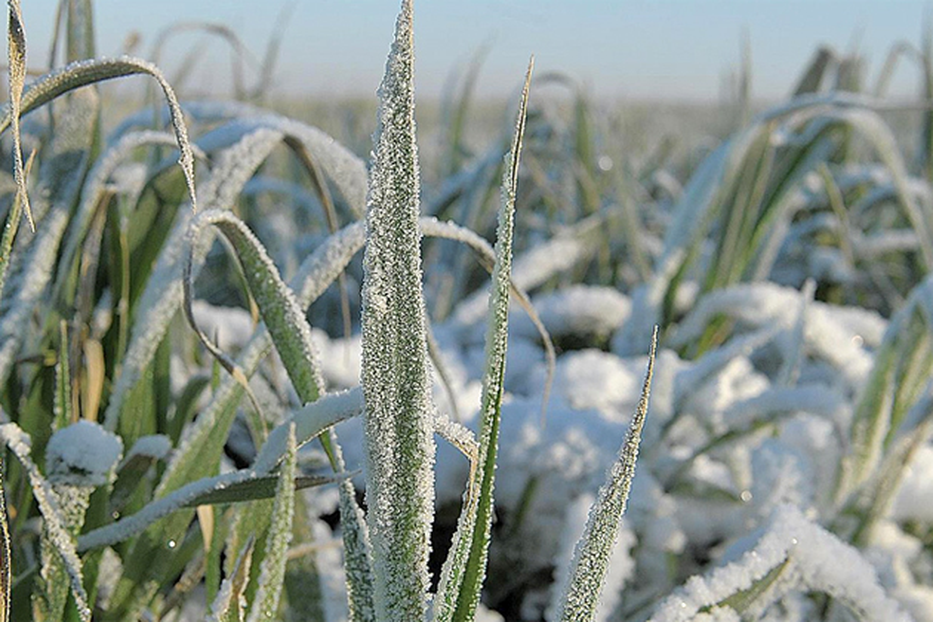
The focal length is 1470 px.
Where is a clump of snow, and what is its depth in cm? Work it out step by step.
Position in the image: (82, 455)
Edges: (46, 464), (122, 445)
Size in pixels = sqrt((122 - 46)**2 + (464 - 445)**2) = 78 px
Physical size ~ 2.3 cm
Depth = focal length * physical size / size in pixels = 1470 * 2.3 / 78 = 43.3 cm
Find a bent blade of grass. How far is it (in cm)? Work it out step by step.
Position in the image: (298, 370)
Edges: (230, 213), (366, 616)
Size in pixels = sqrt((366 - 230)**2 + (616 - 213)**2) = 425 px
Physical size ~ 11.7 cm
Depth = focal length * physical size / size in pixels = 1470 * 11.7 / 425 = 40.5 cm
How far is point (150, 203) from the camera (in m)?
0.572
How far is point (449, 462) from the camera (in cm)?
59.5
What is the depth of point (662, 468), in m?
0.596
